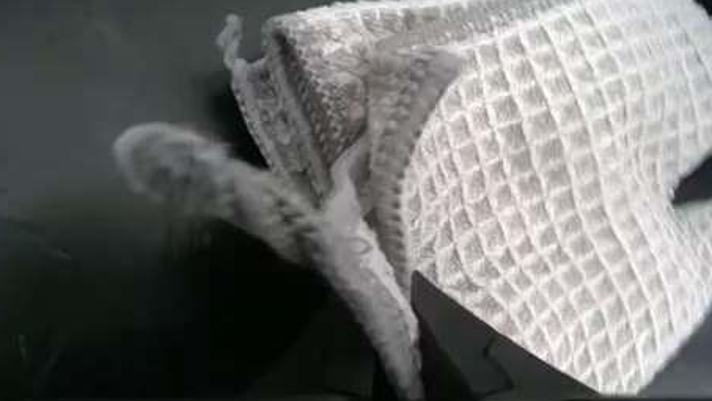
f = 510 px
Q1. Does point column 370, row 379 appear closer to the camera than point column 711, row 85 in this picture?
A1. yes

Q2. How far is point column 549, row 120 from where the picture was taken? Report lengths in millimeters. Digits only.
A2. 132

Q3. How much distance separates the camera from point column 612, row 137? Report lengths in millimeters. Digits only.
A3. 142

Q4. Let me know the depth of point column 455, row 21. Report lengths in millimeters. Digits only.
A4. 128

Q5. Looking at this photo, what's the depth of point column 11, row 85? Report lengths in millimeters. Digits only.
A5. 94

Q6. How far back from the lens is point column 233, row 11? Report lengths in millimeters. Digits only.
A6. 121

